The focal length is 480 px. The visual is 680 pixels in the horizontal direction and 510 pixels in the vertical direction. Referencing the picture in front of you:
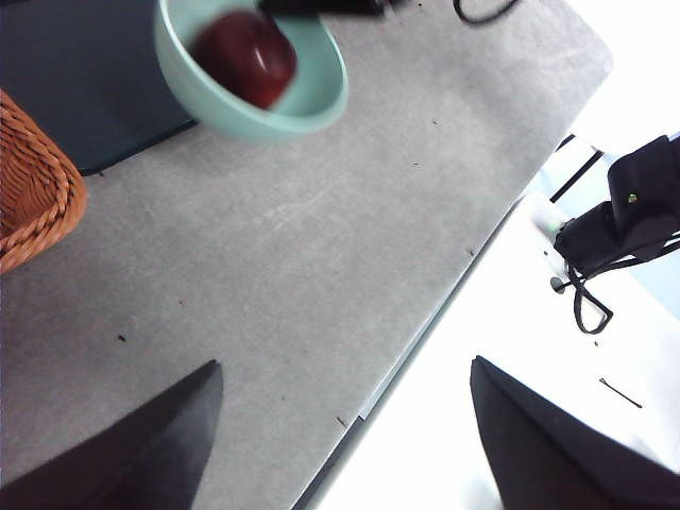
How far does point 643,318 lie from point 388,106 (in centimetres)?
37.6

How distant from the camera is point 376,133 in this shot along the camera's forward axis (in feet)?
1.626

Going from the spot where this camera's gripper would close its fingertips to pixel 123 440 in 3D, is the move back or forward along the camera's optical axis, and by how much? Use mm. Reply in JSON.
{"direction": "back", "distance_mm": 40}

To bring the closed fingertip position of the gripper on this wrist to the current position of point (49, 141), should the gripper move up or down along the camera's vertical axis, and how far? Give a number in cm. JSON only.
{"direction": "up", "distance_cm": 9.5}

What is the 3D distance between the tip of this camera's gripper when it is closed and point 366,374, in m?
0.255

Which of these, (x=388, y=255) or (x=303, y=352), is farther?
(x=388, y=255)

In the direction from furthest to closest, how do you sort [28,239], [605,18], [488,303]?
1. [605,18]
2. [488,303]
3. [28,239]

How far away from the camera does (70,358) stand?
290 millimetres

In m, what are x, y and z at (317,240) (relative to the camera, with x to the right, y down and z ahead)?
(-0.026, -0.013, 0.405)

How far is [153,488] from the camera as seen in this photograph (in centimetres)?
8.7

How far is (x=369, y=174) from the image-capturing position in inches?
18.30

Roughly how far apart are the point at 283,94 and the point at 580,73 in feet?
1.969

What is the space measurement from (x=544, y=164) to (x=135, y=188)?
48.0 centimetres

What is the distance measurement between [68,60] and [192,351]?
244 millimetres

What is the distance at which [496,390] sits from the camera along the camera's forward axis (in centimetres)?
10.1

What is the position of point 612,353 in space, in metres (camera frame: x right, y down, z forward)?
(0.276, 0.102, 0.507)

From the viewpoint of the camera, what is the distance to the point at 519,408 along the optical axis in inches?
3.63

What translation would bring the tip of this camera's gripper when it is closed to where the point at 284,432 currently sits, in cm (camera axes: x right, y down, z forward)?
(-4.4, 9.0, 20.2)

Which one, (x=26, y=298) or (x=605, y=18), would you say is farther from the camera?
(x=605, y=18)

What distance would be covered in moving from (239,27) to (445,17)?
1.388 ft

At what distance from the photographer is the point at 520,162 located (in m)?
0.583

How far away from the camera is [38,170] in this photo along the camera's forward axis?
27.5cm

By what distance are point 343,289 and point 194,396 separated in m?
0.295

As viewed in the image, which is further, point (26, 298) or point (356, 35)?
point (356, 35)

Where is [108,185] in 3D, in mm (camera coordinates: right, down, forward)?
(-171, -50, 346)

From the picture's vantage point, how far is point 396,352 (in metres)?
0.391

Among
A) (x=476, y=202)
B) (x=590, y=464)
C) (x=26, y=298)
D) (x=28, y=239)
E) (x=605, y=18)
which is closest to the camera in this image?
(x=590, y=464)
